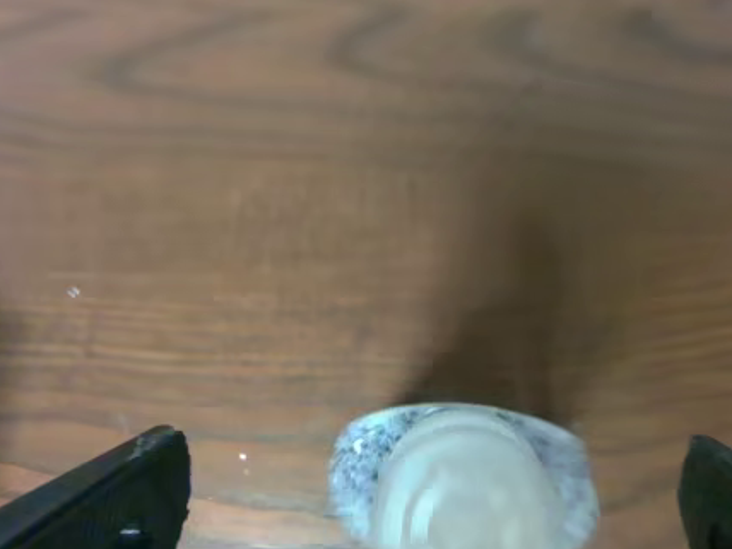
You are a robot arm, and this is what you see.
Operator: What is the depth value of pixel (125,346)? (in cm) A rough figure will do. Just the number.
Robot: 29
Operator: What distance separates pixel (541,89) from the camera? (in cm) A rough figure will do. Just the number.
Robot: 29
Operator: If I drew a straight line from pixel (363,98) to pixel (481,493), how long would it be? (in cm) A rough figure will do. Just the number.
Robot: 25
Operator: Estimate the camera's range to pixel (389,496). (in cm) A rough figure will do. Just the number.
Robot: 11
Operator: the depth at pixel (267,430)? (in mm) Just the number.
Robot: 272
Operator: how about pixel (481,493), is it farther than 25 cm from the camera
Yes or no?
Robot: no
